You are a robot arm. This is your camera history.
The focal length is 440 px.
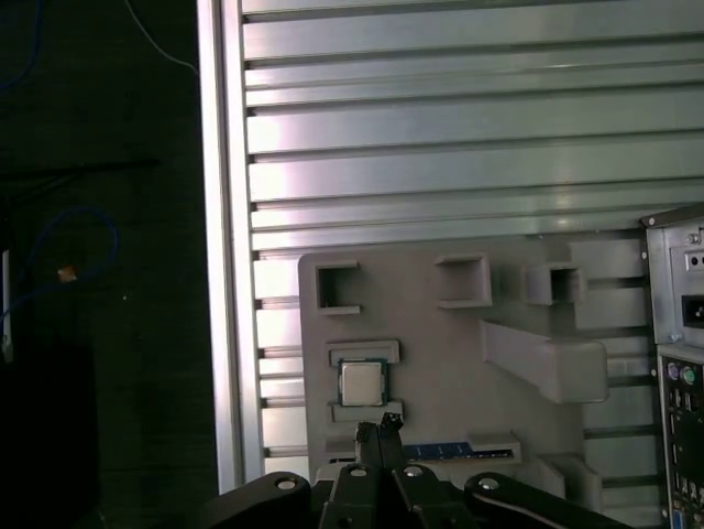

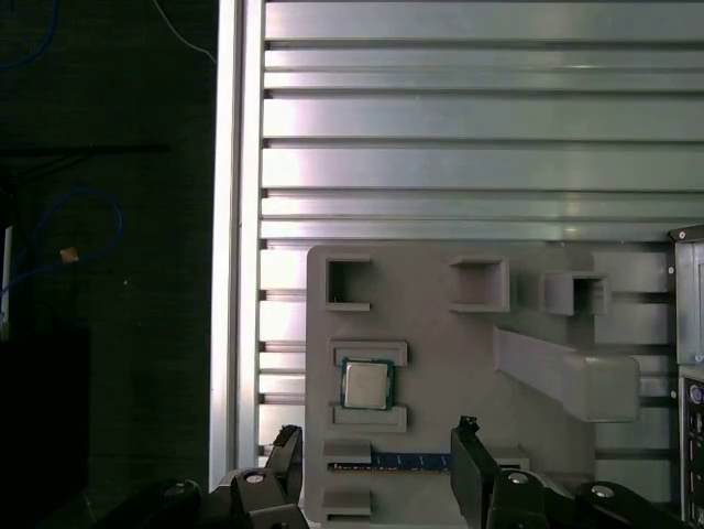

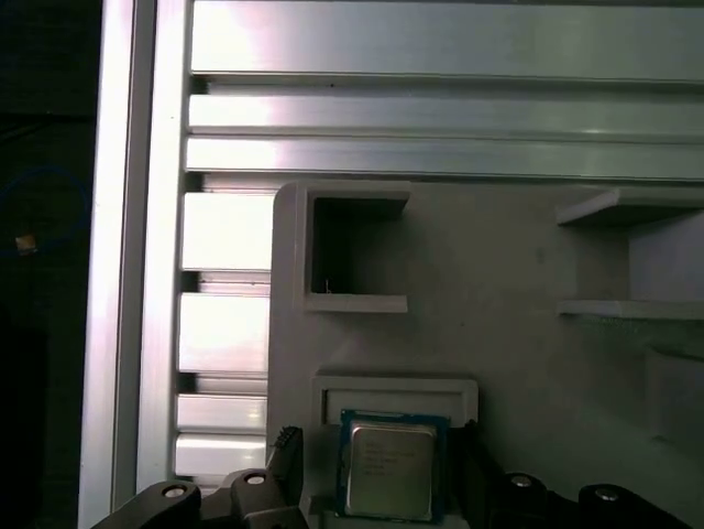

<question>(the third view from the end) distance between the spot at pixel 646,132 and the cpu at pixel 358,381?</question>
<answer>31.1 cm</answer>
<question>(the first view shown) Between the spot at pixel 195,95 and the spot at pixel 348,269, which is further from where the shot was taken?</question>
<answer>the spot at pixel 195,95</answer>
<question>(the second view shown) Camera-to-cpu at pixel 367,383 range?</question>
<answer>31.5 cm</answer>
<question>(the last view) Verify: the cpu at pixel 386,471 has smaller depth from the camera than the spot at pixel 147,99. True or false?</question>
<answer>true</answer>
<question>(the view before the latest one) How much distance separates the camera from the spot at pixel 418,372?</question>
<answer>32.9 cm</answer>
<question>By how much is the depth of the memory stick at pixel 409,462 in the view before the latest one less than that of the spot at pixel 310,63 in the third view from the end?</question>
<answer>5.2 cm</answer>
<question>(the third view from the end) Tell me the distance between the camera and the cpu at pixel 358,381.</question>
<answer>33.2 cm</answer>
